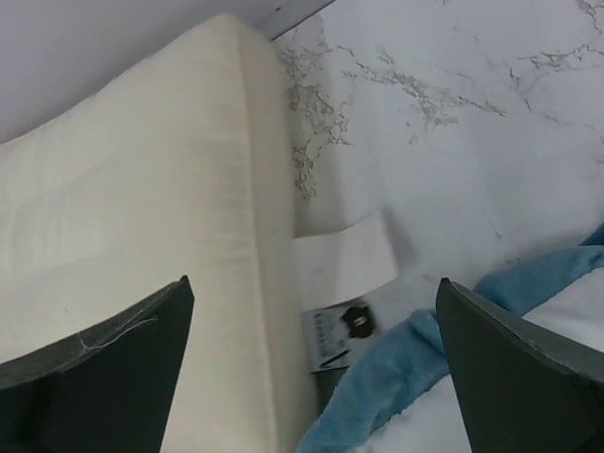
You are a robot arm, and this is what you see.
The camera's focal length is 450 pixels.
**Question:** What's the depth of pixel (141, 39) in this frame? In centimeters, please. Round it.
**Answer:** Somewhere near 37 centimeters.

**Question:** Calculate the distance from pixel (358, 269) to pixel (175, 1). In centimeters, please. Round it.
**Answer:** Roughly 24 centimeters.

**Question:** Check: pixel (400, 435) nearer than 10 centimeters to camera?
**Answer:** No.

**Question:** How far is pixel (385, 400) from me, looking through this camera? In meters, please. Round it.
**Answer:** Around 0.21 meters.

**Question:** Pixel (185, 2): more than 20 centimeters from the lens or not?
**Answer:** Yes.

